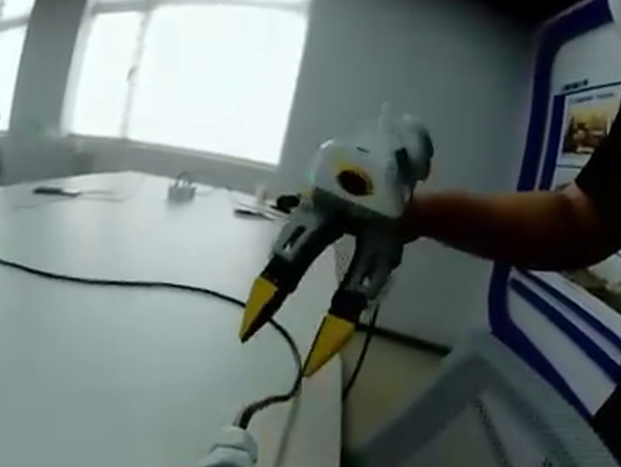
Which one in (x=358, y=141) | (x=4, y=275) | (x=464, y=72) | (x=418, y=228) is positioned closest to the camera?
(x=358, y=141)

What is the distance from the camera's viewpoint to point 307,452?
281mm

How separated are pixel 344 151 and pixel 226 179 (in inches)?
89.81

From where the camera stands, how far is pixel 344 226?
304 millimetres

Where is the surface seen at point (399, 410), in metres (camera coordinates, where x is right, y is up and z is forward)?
(0.083, -0.145, 0.283)

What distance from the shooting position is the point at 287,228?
30.2cm

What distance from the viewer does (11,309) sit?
0.338 meters

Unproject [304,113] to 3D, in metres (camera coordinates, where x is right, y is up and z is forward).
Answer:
(-0.011, 0.790, 2.345)

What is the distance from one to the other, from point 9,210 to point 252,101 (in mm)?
1859

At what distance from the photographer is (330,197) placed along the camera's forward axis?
29.1 cm

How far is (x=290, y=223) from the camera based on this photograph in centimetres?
30.3

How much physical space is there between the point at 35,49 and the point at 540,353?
4055 mm

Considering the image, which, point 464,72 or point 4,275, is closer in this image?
point 4,275

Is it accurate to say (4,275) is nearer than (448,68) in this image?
Yes

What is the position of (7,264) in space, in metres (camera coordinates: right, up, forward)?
(-0.487, -0.028, 0.451)

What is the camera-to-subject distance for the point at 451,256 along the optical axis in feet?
8.116

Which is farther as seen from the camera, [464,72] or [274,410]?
[464,72]

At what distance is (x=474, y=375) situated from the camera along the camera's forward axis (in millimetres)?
252

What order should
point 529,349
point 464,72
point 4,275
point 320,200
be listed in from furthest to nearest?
point 464,72 > point 529,349 > point 4,275 > point 320,200

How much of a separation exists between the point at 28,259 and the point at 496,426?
2.240 ft

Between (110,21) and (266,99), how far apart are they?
4.730ft

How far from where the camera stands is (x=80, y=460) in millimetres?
189

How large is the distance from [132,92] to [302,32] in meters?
1.283
